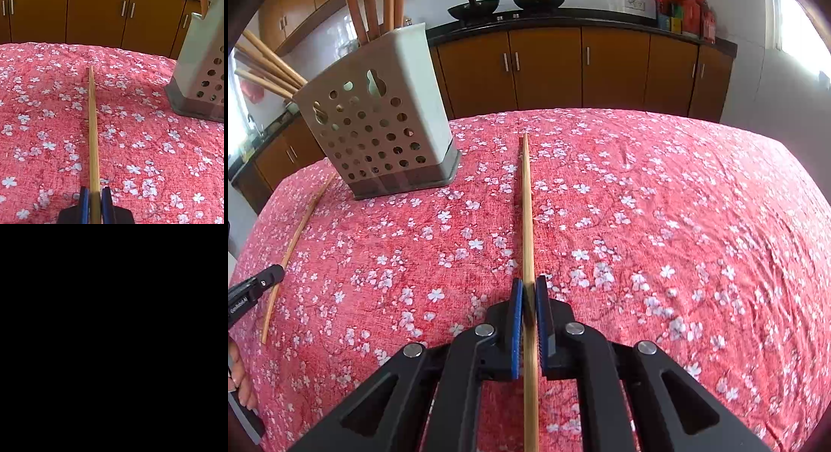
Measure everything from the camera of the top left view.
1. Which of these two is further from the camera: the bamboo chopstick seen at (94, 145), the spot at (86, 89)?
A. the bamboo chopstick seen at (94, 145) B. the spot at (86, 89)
B. the spot at (86, 89)
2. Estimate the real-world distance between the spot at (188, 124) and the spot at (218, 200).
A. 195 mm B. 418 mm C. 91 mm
C. 91 mm
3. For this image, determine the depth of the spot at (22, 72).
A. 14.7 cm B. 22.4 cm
B. 22.4 cm
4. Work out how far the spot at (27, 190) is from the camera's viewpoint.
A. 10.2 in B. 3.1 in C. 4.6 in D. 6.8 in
C. 4.6 in
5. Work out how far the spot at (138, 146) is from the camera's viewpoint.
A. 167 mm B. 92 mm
A. 167 mm
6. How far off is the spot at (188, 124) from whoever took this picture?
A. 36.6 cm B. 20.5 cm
B. 20.5 cm
